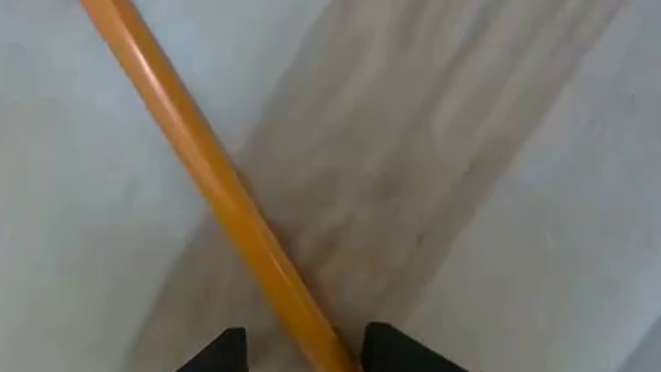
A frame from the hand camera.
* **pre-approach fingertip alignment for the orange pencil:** 2.2 centimeters left, then 3.3 centimeters up
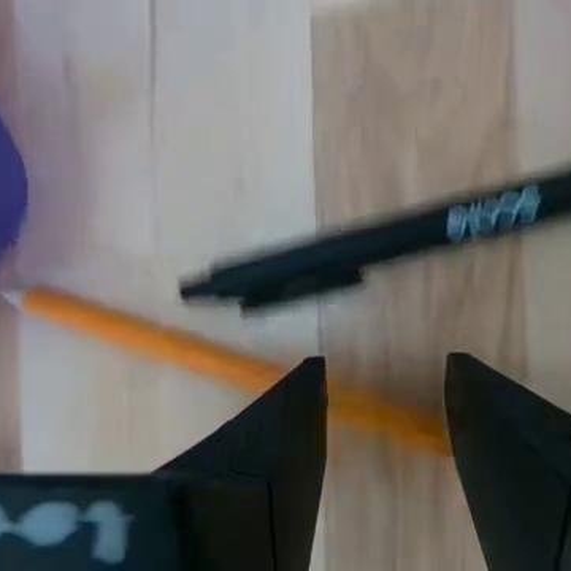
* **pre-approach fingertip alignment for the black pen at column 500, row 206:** 2.1 centimeters right, then 3.6 centimeters up
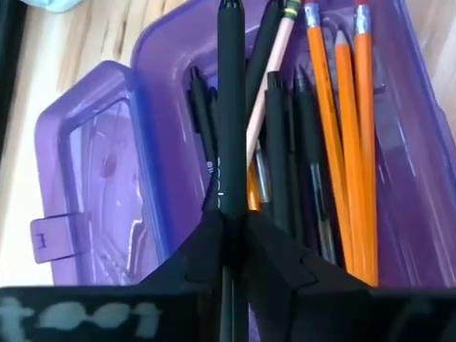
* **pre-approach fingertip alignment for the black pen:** 0.3 centimeters left, then 4.3 centimeters up
